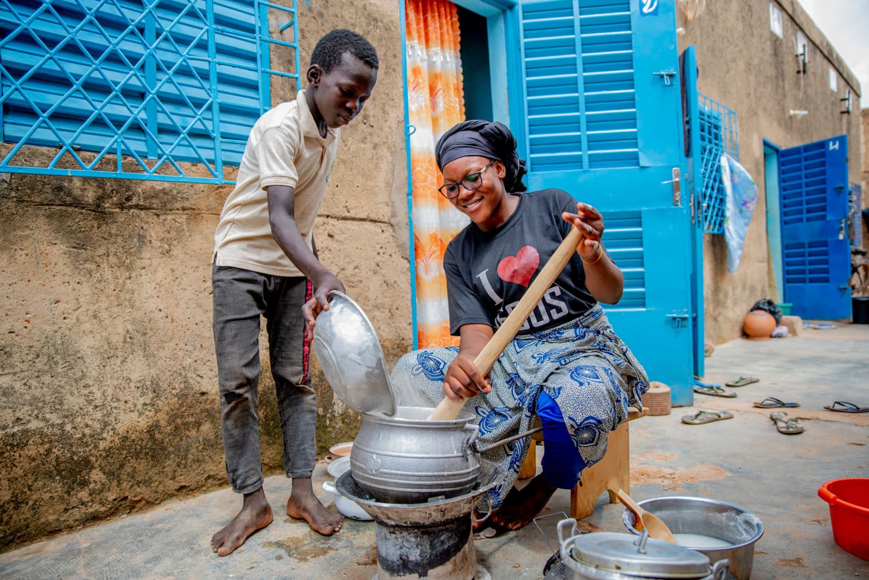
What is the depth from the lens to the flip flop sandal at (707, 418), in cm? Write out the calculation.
Edge pixels: (681, 420), (732, 413)
Actual span across the line of sight: about 34.4 cm
Apparent span = sqrt((732 - 681)^2 + (420 - 413)^2) = 51 px
Focal length: about 580 px
Depth = focal length * actual span / apparent span = 580 * 34.4 / 51 = 391.2 cm
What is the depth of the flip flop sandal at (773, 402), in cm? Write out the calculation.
Edge pixels: (753, 404), (799, 403)
Actual span across the line of sight: about 32.9 cm
Apparent span = sqrt((799 - 753)^2 + (404 - 403)^2) = 46 px
Depth = focal length * actual span / apparent span = 580 * 32.9 / 46 = 414.8 cm
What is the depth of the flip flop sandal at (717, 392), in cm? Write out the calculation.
Edge pixels: (693, 388), (736, 394)
Actual span across the line of sight: about 34.6 cm
Apparent span = sqrt((736 - 693)^2 + (394 - 388)^2) = 43 px
Depth = focal length * actual span / apparent span = 580 * 34.6 / 43 = 466.7 cm
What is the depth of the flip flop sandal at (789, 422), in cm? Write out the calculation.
Edge pixels: (770, 413), (804, 431)
Actual span across the line of sight: about 23.4 cm
Apparent span = sqrt((804 - 770)^2 + (431 - 413)^2) = 38 px
Depth = focal length * actual span / apparent span = 580 * 23.4 / 38 = 357.2 cm
